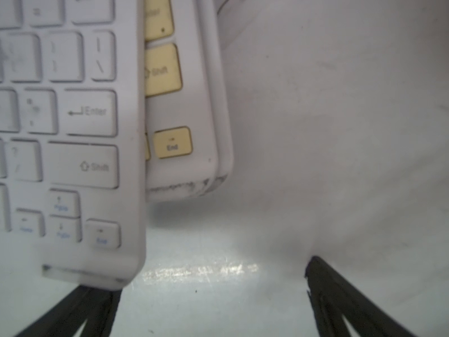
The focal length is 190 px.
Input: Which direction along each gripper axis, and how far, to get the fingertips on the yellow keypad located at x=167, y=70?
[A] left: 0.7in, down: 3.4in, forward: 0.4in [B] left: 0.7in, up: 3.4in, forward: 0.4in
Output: [B]
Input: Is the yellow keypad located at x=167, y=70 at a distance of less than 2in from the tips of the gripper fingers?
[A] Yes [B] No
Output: [B]
